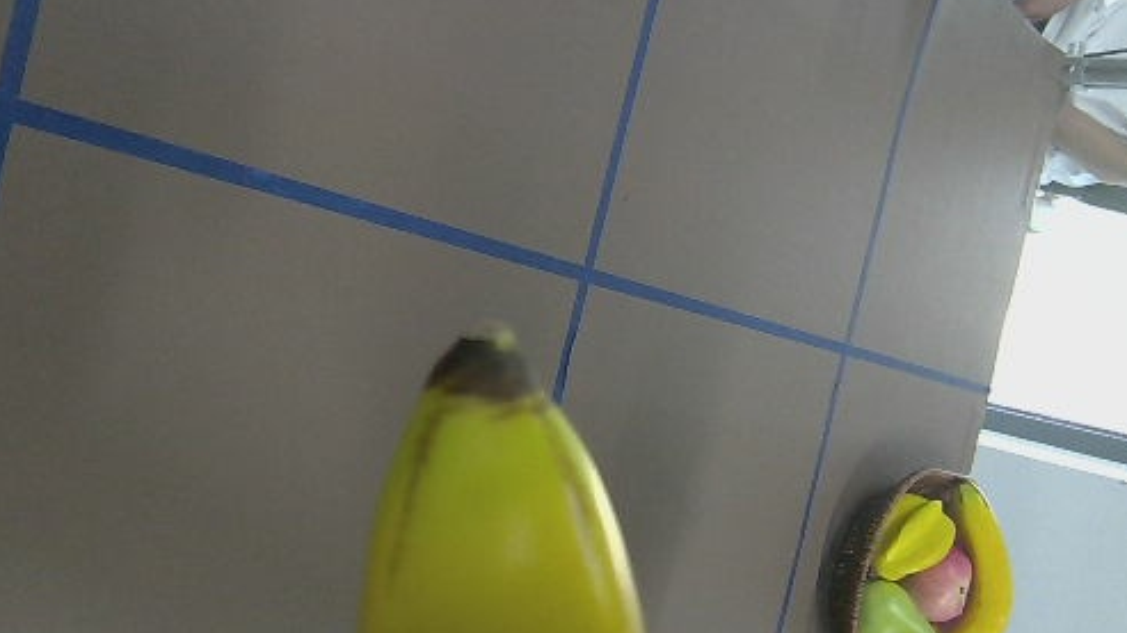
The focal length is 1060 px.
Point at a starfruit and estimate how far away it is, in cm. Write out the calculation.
Location: (920, 535)
Endpoints: (897, 579), (935, 502)
Apparent size = √((935 - 897)² + (579 - 502)²) = 86 px
True size ≈ 8.5 cm
Distance from the camera = focal length × true size / apparent size = 1060 × 8.5 / 86 = 104.8 cm
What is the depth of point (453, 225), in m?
0.613
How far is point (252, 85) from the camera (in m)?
0.506
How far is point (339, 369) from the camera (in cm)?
57.1
